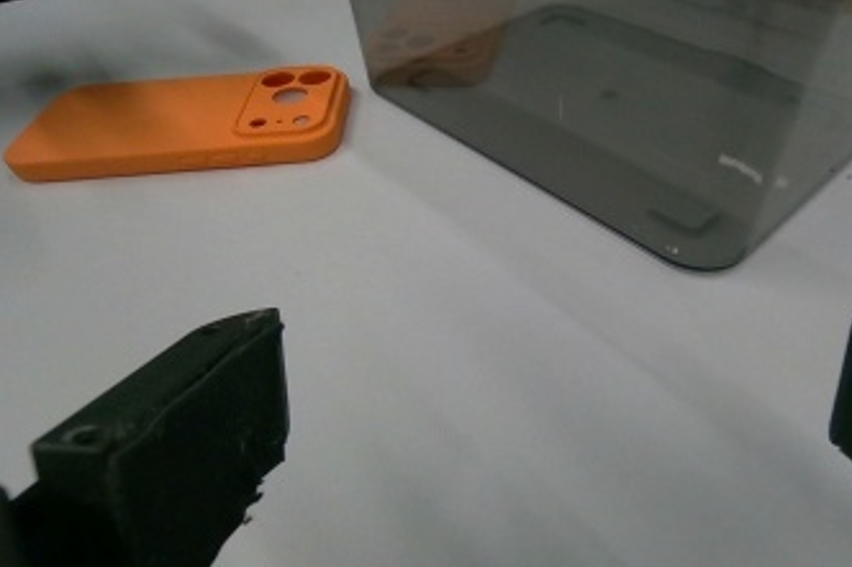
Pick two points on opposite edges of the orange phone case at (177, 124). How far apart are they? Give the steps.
True span: about 15.7 cm
Edge pixels: (17, 139), (346, 109)
Span in the image = sqrt((346 - 17)^2 + (139 - 109)^2) = 330 px
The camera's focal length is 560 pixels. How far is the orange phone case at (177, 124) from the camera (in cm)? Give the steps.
Depth = focal length * true span / span in the image = 560 * 15.7 / 330 = 26.6 cm
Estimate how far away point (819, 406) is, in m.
0.16
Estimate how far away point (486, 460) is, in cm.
15.6
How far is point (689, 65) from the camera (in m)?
0.15
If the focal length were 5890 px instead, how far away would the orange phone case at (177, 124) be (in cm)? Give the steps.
Depth = focal length * true span / span in the image = 5890 * 15.7 / 330 = 280.2 cm
